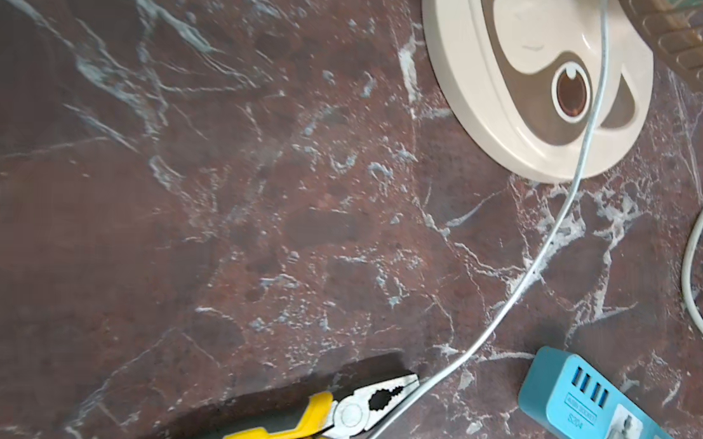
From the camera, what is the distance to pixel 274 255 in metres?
0.257

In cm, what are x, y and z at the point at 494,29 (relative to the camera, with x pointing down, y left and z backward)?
(-12.2, -9.9, -28.2)

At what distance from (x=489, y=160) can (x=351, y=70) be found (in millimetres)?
114

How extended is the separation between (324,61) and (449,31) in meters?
0.084

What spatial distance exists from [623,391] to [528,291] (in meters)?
0.131

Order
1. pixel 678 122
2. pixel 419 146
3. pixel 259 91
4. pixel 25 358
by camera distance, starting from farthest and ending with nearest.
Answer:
pixel 678 122 → pixel 419 146 → pixel 259 91 → pixel 25 358

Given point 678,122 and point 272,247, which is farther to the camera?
point 678,122

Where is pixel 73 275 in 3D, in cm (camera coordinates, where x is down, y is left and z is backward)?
(2.6, 12.7, -23.2)

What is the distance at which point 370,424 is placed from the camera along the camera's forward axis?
24.6cm

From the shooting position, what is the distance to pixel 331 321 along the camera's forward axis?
10.30 inches

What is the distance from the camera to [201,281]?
9.68 inches

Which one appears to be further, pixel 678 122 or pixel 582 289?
pixel 678 122

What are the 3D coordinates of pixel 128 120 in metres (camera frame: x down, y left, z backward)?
(-0.046, 0.108, -0.245)

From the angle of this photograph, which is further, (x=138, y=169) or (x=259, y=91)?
(x=259, y=91)

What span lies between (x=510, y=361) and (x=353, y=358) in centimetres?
11.9

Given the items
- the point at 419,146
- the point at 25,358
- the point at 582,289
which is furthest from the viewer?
the point at 582,289

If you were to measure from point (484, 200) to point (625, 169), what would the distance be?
0.513 ft

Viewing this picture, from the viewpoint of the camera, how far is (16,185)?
9.07 inches

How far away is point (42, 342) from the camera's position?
226 millimetres

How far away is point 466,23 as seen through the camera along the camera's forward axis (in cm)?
28.1

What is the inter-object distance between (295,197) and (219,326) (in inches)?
3.06

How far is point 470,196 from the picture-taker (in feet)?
0.972

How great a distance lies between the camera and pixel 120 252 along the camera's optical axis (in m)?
0.238
